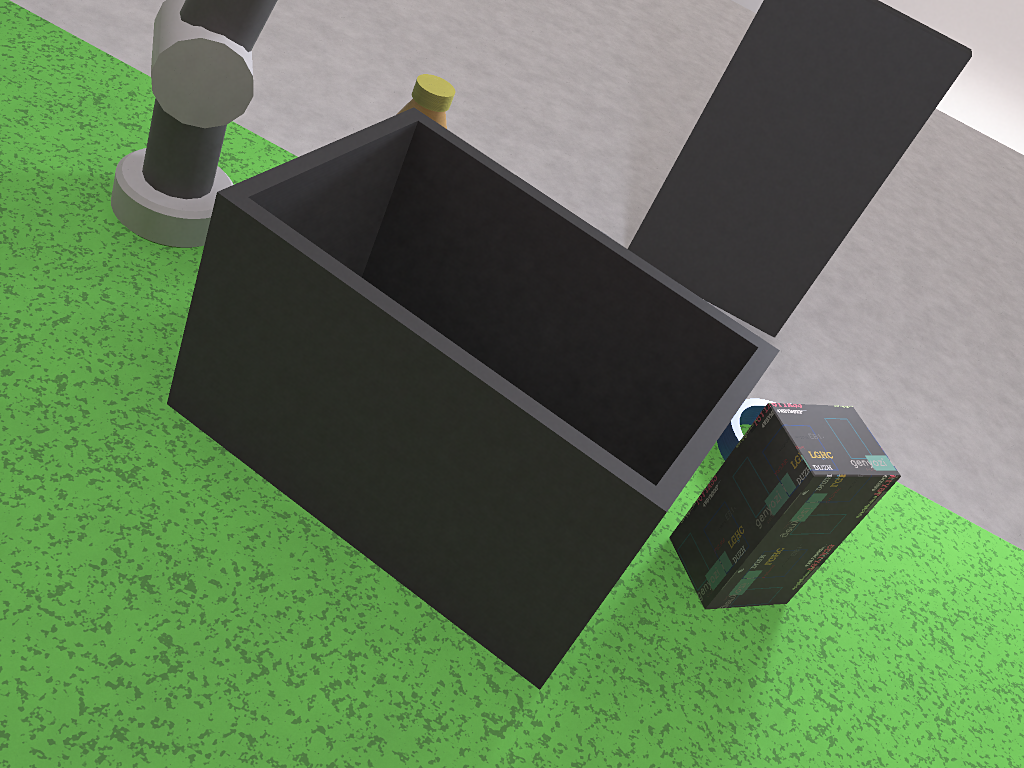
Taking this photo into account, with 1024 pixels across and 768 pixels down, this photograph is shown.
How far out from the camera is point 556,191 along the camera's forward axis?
305.4cm

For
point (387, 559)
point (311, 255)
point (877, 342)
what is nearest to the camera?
point (311, 255)

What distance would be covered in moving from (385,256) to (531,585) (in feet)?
0.995

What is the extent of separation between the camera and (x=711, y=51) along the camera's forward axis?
4360 millimetres

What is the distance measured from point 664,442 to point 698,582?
0.100 m

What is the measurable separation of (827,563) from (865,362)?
2303mm

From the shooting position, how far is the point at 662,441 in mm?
758

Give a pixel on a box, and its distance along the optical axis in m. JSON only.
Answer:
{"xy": [781, 504], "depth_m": 0.684}

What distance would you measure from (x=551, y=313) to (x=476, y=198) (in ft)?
0.311

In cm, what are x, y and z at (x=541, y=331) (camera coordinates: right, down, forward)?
(2.1, -3.7, 76.7)

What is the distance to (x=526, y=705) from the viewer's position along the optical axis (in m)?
0.637

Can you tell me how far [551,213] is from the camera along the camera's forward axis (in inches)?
28.37

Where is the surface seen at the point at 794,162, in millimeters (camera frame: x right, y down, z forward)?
(690, -541, 2640)

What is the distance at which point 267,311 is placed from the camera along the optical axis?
61.9 centimetres

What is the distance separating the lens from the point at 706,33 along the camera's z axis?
4.495m

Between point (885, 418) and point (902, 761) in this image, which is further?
point (885, 418)

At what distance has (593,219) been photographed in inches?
118.80

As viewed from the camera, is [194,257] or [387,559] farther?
[194,257]
